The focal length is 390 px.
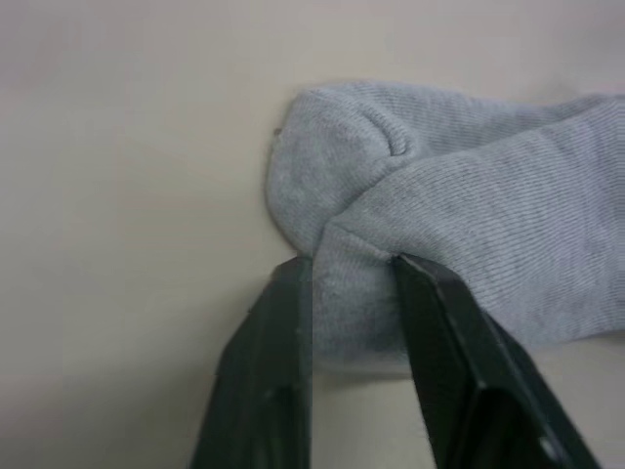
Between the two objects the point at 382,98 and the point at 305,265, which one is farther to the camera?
the point at 382,98

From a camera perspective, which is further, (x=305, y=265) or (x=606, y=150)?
(x=606, y=150)

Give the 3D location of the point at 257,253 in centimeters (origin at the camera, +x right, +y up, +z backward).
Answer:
(-1.4, -0.5, -10.4)

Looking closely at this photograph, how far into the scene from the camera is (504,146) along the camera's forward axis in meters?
0.111

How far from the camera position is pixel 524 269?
0.098 m

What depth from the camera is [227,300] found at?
0.098 meters

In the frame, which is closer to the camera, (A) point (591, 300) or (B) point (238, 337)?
(B) point (238, 337)

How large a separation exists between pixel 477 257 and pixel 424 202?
18 millimetres

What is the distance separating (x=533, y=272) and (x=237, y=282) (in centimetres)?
7.8

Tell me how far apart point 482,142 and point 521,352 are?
82 mm

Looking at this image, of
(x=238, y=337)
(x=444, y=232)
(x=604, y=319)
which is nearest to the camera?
(x=238, y=337)

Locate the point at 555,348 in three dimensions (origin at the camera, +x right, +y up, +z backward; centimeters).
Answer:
(8.4, -3.8, -12.9)

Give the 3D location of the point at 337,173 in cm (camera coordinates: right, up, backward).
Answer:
(0.8, 1.7, -10.6)

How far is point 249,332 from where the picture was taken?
0.218ft

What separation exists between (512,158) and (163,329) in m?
0.104

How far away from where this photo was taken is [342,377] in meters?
0.099

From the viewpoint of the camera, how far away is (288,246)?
0.352 feet

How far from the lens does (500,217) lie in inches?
3.83

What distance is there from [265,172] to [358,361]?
0.057 metres

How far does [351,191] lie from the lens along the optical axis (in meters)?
0.104

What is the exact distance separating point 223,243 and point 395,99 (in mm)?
67

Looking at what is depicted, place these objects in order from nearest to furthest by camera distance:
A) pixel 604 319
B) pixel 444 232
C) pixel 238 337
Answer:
pixel 238 337 → pixel 444 232 → pixel 604 319

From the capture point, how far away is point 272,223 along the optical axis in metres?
0.108
